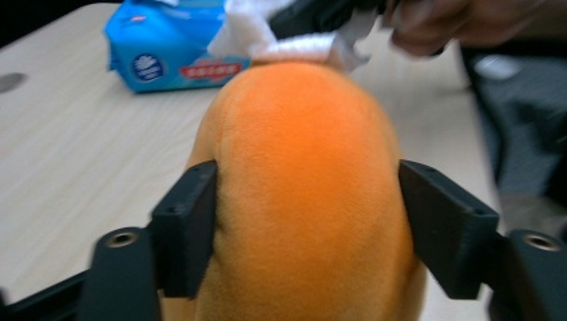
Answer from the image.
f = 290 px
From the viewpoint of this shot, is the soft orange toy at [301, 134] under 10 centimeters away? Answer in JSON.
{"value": true}
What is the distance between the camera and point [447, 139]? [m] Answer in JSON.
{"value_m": 0.242}
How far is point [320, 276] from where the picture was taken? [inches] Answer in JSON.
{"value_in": 3.0}
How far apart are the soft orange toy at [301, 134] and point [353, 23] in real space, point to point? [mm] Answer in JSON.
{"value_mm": 86}
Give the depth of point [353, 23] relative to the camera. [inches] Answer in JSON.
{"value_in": 5.6}
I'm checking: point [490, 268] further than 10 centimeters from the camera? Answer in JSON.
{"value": false}
